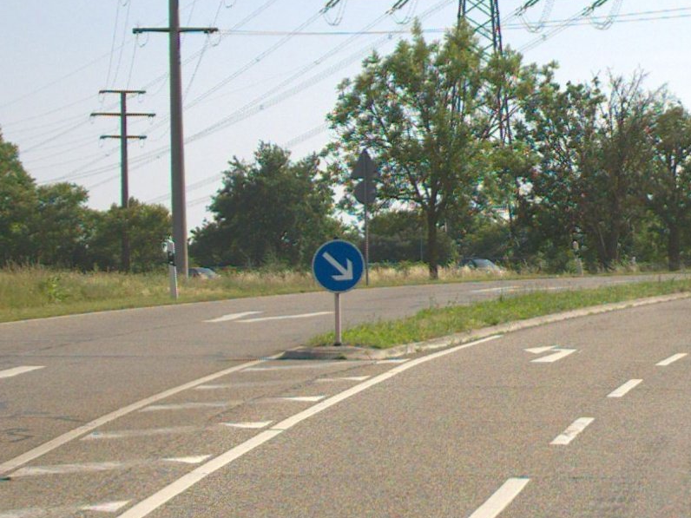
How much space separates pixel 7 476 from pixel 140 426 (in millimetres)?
4328

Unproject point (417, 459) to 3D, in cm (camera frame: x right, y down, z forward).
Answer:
(47, 130, 1943)

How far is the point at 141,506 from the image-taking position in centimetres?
1601

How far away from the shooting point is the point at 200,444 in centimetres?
2036

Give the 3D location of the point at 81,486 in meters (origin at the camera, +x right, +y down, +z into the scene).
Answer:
(-1.52, 1.30, 17.21)

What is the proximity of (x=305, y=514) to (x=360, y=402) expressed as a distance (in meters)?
9.94

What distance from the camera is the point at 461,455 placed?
64.9 feet

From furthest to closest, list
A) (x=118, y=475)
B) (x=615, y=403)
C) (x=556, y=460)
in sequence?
(x=615, y=403)
(x=556, y=460)
(x=118, y=475)

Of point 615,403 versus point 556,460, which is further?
point 615,403

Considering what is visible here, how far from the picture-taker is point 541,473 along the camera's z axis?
18297 millimetres

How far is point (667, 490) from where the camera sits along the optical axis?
17.1m

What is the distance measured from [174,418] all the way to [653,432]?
387cm

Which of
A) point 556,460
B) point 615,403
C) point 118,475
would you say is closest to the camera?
point 118,475

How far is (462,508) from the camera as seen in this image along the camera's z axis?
630 inches

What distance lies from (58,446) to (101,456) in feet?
2.52

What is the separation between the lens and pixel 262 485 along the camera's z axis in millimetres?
17396

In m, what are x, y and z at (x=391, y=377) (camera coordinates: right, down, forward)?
(0.45, 1.15, 28.98)

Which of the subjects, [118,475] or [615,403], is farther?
[615,403]

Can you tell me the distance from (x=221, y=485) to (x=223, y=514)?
176 cm

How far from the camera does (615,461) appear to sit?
19.3 m

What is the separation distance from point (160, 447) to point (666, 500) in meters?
4.82

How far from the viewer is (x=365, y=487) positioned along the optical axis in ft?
56.7
